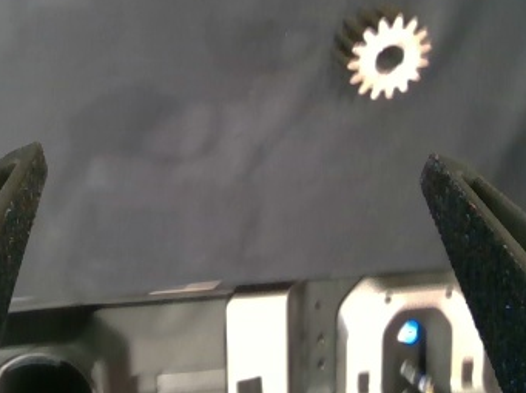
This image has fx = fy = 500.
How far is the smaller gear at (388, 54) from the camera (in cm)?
24.4
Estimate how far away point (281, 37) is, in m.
0.256
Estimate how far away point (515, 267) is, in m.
0.086
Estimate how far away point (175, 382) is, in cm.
42.1
